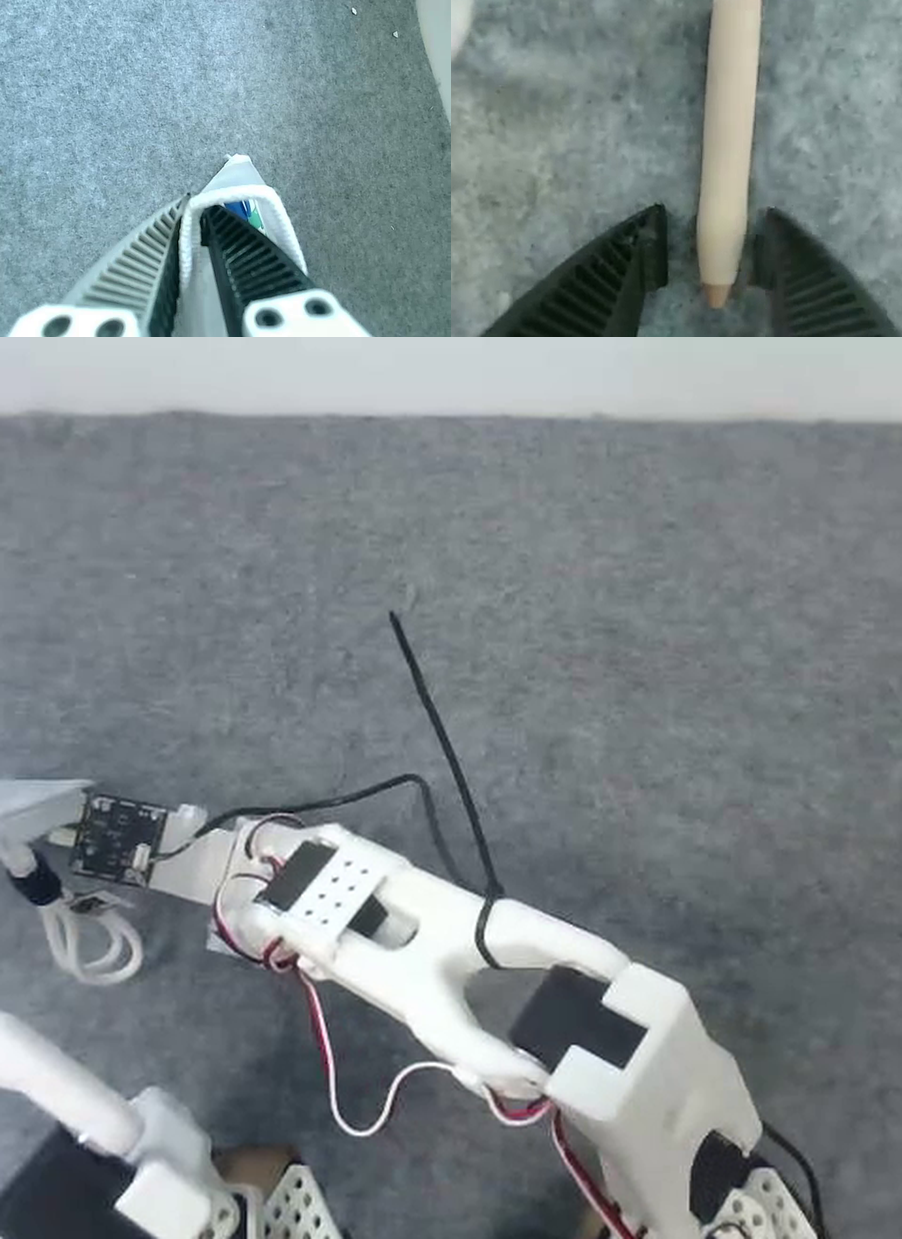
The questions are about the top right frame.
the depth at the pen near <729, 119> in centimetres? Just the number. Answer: 11
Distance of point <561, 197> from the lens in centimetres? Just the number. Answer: 12
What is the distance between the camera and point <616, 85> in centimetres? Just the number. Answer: 12
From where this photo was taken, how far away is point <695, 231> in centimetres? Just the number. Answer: 12
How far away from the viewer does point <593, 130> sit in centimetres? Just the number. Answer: 12
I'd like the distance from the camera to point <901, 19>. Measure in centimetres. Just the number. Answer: 13
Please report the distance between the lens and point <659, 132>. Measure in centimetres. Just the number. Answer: 12
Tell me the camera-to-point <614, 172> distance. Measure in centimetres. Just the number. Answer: 12
